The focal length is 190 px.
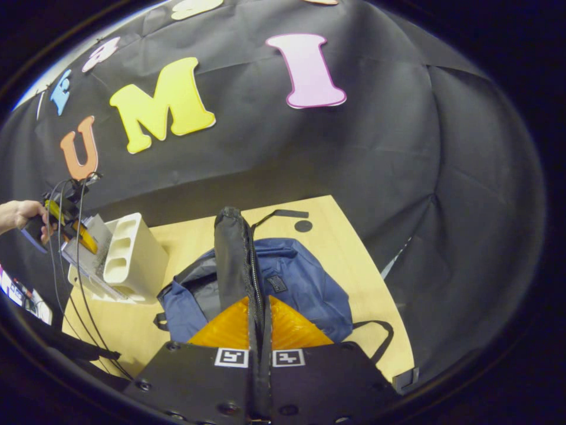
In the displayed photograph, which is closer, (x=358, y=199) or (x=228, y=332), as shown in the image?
(x=228, y=332)

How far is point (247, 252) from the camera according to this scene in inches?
6.20

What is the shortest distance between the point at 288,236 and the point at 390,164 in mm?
458

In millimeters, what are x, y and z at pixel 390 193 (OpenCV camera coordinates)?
(410, -89, 658)

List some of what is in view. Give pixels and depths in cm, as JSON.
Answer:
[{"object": "wooden table", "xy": [356, 260], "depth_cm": 48.7}]

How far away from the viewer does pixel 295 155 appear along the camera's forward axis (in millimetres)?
598

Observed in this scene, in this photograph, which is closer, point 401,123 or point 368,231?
point 401,123

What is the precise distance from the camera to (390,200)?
674mm

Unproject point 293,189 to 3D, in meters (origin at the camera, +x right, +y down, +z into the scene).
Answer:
(0.041, -0.096, 0.696)

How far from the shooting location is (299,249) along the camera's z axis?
0.49m

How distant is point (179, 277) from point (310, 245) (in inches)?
14.93

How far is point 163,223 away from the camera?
742mm

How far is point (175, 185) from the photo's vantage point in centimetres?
62.2

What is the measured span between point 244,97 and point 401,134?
0.51 m

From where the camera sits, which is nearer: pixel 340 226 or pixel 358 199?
pixel 340 226

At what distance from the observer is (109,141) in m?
0.48

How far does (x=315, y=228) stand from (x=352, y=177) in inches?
9.70

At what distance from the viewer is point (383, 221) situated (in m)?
0.73
